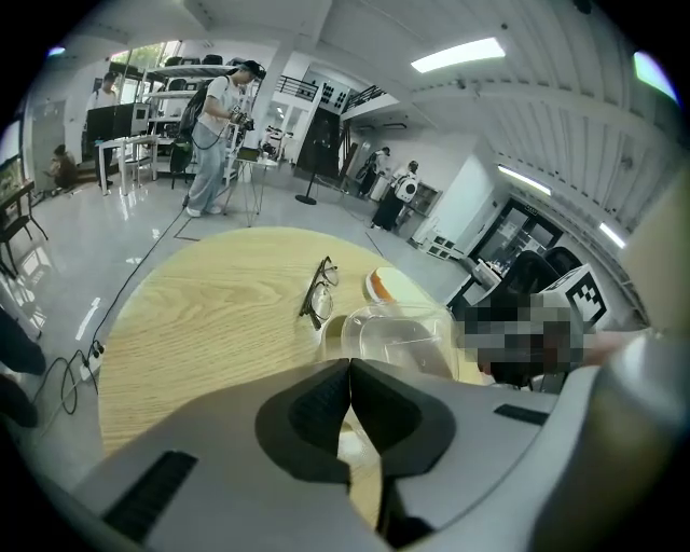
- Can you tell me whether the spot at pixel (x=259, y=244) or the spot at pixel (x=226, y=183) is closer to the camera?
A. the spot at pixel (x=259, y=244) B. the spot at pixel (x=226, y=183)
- A. the spot at pixel (x=259, y=244)
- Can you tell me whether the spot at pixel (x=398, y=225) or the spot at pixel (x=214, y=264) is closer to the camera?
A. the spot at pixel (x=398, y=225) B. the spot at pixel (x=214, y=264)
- B. the spot at pixel (x=214, y=264)
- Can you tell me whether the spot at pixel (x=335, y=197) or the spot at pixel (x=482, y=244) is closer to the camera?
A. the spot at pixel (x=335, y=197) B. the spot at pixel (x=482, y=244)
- A. the spot at pixel (x=335, y=197)
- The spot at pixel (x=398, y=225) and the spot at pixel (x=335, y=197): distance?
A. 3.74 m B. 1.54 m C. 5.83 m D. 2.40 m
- B. 1.54 m
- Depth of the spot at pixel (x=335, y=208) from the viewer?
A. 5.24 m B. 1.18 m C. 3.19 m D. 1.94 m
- C. 3.19 m
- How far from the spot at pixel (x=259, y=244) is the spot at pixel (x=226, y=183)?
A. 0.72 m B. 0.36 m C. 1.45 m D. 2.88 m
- D. 2.88 m
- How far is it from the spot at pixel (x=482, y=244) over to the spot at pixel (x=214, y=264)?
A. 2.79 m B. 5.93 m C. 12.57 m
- B. 5.93 m
